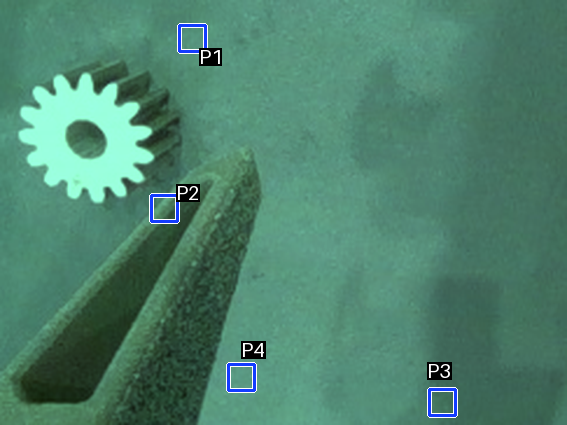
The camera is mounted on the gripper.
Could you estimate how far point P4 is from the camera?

Roughly 14.6 inches.

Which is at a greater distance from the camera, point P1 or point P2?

Point P1.

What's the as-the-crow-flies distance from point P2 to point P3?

Roughly 10.6 inches.

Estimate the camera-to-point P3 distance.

Roughly 13.8 inches.

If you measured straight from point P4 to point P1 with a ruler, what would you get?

Roughly 6.1 inches.

